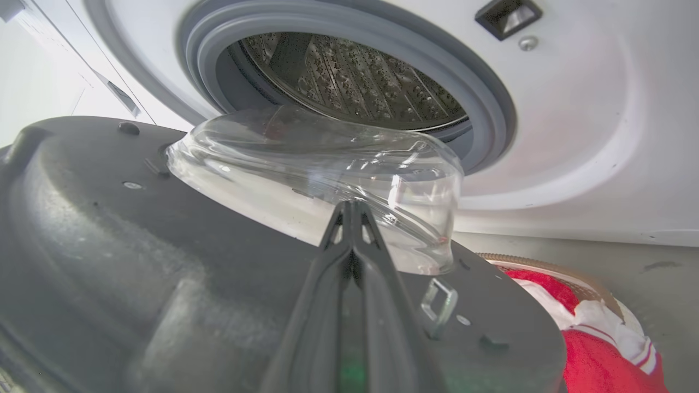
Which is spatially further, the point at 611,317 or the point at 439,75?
the point at 611,317

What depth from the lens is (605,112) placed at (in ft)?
0.537

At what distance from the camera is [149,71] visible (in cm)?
27.8

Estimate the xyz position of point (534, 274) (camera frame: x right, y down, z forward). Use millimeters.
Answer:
(301, 130, 423)

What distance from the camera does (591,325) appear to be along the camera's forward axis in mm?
276

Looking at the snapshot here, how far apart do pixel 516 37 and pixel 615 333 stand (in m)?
0.322

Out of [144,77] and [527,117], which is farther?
[144,77]

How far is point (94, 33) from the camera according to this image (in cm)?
21.5

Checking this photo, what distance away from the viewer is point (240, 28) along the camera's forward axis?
0.589 feet

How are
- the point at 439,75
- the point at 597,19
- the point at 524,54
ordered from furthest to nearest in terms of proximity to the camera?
the point at 439,75 > the point at 524,54 > the point at 597,19

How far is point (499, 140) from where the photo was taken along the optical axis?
0.786 ft

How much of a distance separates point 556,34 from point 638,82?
4.9cm

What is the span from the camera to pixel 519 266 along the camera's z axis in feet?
1.373

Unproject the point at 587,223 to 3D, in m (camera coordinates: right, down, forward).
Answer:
(0.313, 0.039, 0.337)

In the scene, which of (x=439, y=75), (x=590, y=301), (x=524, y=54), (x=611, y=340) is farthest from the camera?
(x=590, y=301)

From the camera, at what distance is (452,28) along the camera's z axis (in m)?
0.144

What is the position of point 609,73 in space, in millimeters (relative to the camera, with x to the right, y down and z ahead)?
(139, -64, 135)

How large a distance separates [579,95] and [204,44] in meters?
0.265

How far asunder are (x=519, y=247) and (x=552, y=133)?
336 mm

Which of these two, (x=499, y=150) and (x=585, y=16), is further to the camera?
(x=499, y=150)

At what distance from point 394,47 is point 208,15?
0.125 m

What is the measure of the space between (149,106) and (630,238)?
0.687 metres

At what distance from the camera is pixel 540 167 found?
26.1 centimetres
